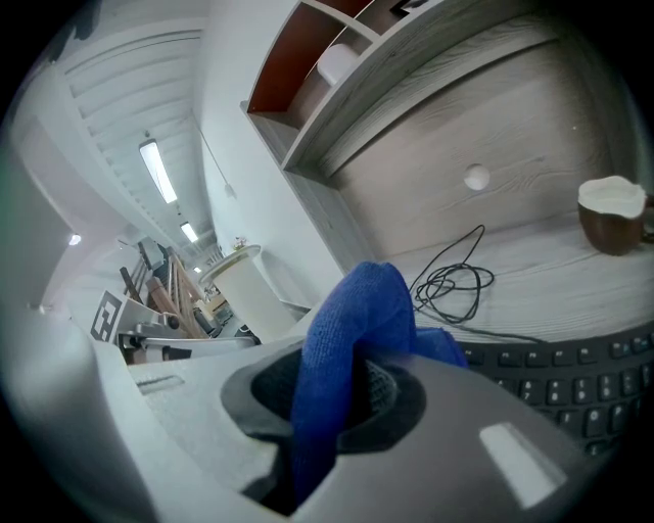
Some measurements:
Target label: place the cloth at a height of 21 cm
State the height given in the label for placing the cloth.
21 cm
How far do you reckon the surface at (341, 145) is from the blue cloth at pixel (352, 318)?
approximately 389 mm
Roughly how much farther back than the blue cloth at pixel (352, 318) is the surface at (237, 231)?
approximately 1602 mm
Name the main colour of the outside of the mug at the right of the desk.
Brown
please estimate depth for the surface at (434, 281)
approximately 201 mm
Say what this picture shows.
A wide-angle view from a gripper shows a blue cloth at its opening, in front of a wooden desk with a keyboard, a tangled cable and a mug.
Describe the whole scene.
A blue cloth is draped at the opening of a grey gripper in the foreground, with a pale wood-grain desk and shelves behind it. A dark keyboard, a loose black cable and a mug are on the desk. To the left, a white room with ceiling lights stretches back past a pale cylindrical container and a cluttered area.
